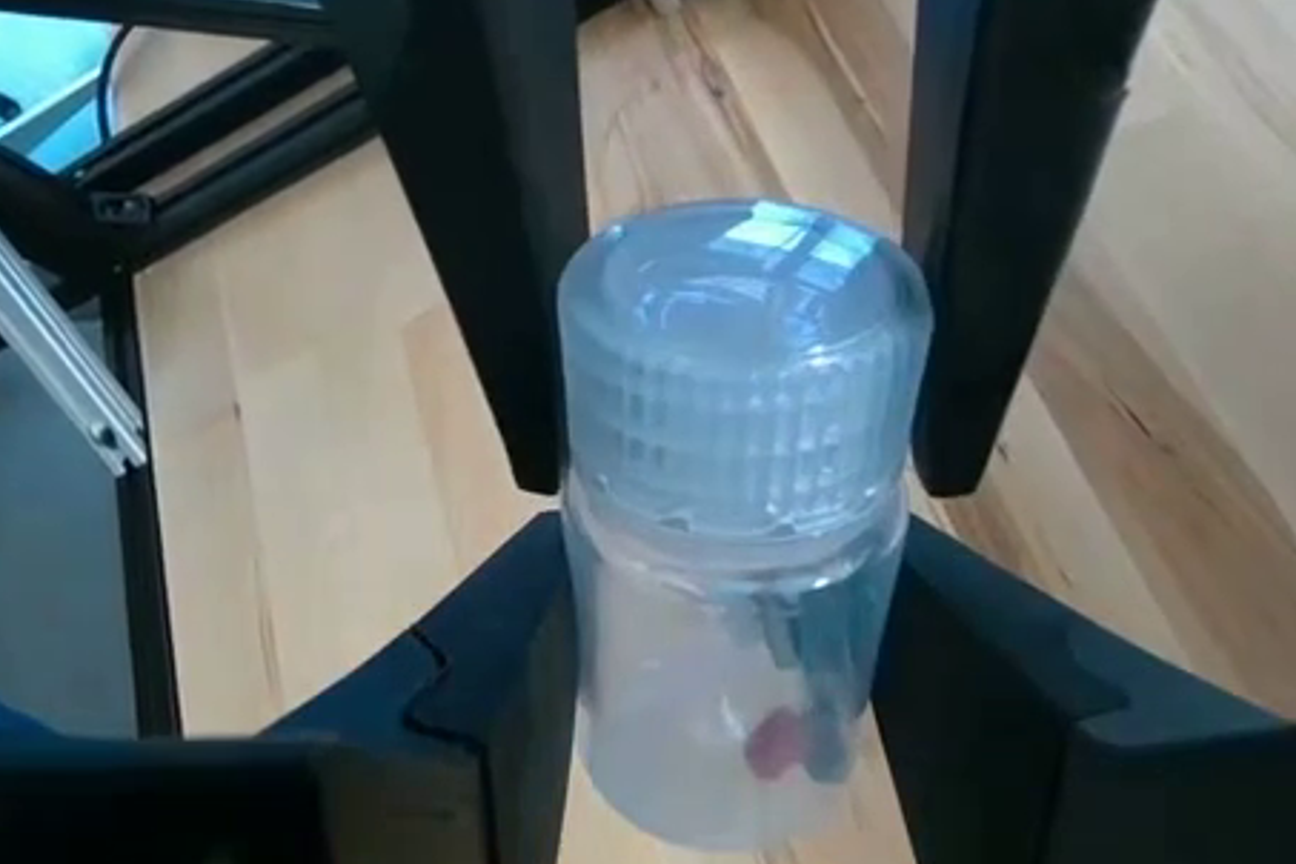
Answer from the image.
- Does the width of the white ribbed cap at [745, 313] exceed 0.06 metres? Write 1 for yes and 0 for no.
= 0
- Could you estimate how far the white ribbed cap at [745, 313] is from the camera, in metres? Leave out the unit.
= 0.078
